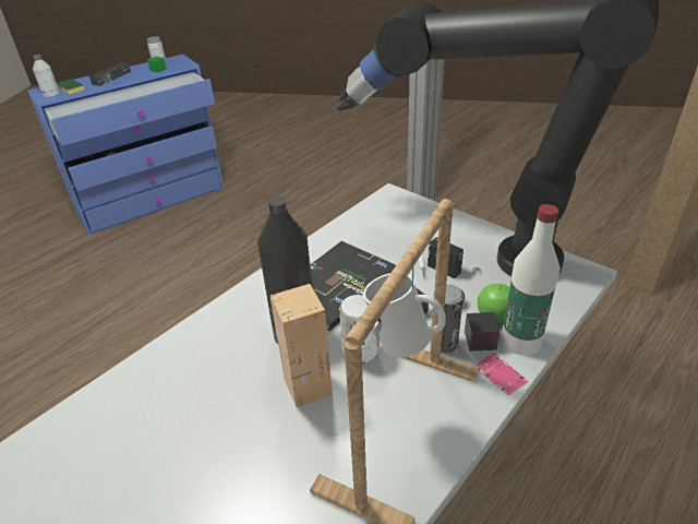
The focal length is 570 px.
Prompt: Order the card seen at [501, 373] and the mug seen at [405, 319] by distance to the camera: which is closest? Reply in plain English.
Response: Pretty sure it's the mug.

Prompt: What is the direct line distance between the card seen at [501, 373] and the mug seen at [405, 319]? Reply in plain English.
Response: Close to 0.333m.

Prompt: Give an estimate of the distance between the block seen at [481, 331] and the bottle seen at [532, 288]. Reply in plain English.
Response: 0.134m or so.

Prompt: Estimate depth: the block seen at [481, 331]. Reply in plain English.
Response: Approximately 1.047m.

